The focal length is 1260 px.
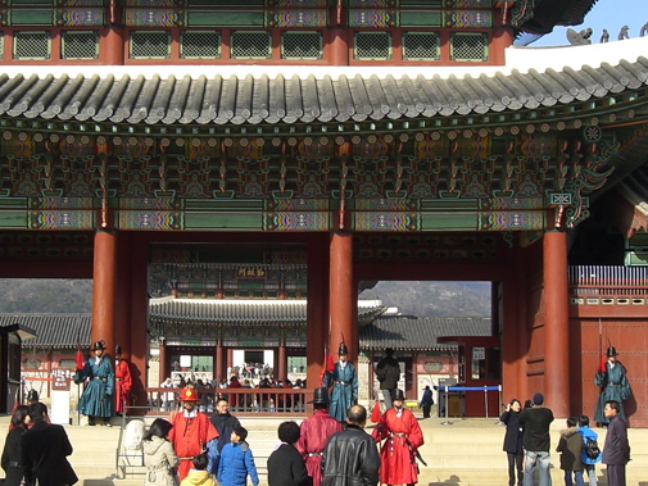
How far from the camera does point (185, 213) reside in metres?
25.2

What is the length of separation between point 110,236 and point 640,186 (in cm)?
1080

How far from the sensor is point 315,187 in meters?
25.3

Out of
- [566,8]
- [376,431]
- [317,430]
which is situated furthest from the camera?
[566,8]

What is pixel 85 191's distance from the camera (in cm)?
2497

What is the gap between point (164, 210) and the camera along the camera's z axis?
25.1m

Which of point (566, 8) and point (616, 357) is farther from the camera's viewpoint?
point (566, 8)

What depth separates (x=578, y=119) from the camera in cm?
2321

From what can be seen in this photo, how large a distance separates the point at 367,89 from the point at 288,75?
1787mm

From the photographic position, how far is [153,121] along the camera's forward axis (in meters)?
22.9

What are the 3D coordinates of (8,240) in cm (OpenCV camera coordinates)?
(-696, -5, 2736)

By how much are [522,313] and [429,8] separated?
6795 mm

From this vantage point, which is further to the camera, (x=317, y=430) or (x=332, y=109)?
(x=332, y=109)

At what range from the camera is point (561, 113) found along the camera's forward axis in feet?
75.1

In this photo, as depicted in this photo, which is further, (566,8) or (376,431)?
(566,8)

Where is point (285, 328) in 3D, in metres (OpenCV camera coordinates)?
(-1.48, 3.30, 48.36)

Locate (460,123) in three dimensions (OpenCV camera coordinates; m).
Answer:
(2.46, -2.17, 23.15)

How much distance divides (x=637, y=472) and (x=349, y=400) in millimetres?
5122

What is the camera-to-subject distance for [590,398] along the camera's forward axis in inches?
1002

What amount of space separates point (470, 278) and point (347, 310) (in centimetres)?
433

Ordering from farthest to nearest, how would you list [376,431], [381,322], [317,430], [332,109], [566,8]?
[381,322] → [566,8] → [332,109] → [376,431] → [317,430]

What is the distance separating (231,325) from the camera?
48.0 m

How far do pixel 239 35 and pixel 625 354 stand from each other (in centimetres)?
1020
